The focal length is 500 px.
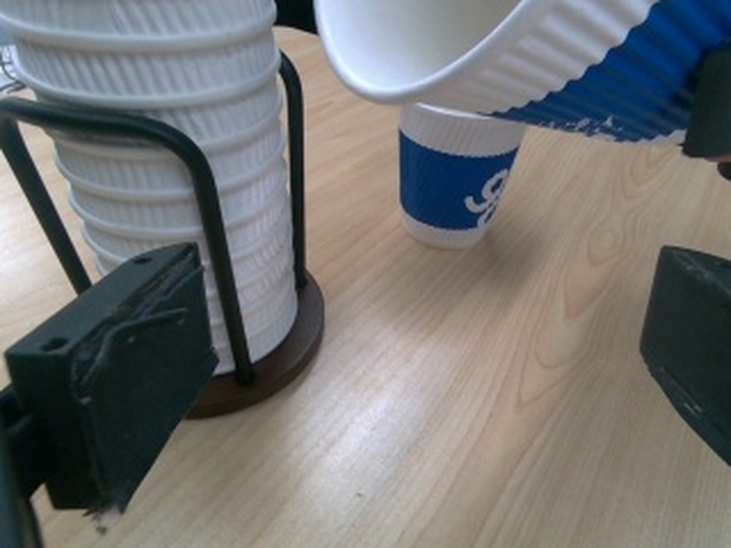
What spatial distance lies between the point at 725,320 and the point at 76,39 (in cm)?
15.5

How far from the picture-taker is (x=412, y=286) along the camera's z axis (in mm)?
284

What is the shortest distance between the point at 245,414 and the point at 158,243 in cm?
8.6

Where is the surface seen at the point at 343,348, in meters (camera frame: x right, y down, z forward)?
(-0.010, 0.037, 0.247)

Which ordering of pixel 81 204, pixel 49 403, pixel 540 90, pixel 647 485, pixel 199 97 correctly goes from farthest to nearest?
pixel 647 485 → pixel 81 204 → pixel 199 97 → pixel 540 90 → pixel 49 403

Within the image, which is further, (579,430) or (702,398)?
(579,430)

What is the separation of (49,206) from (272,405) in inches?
4.54

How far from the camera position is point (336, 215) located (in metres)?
0.333

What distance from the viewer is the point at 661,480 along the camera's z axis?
0.200 metres

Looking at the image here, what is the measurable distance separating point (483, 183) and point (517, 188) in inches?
4.37

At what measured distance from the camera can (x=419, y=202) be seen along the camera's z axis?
294 mm

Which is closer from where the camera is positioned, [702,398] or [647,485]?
[702,398]

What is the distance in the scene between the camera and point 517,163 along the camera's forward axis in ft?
1.325

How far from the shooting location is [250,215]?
0.590ft

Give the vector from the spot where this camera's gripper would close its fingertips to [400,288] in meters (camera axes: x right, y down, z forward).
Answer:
(0.004, 0.006, 0.171)

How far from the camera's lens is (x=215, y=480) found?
7.67 inches

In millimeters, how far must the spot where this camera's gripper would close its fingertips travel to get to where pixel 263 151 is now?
93

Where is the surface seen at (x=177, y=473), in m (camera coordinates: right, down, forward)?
(-0.073, 0.078, 0.196)

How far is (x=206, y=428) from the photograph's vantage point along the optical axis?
21.2 centimetres

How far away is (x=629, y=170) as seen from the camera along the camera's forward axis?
1.332 feet

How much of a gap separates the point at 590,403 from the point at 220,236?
0.182 metres

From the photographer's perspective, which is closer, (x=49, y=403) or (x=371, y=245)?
(x=49, y=403)

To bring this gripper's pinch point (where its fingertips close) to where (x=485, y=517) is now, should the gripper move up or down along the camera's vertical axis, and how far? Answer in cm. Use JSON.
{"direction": "down", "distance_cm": 9.1}

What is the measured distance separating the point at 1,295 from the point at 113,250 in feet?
0.433

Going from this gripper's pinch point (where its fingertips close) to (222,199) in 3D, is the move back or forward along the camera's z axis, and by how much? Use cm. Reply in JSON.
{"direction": "forward", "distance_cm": 5.8}

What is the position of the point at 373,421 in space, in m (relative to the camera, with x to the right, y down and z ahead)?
(0.004, 0.064, 0.217)

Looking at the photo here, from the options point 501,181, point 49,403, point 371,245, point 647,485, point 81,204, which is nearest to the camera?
point 49,403
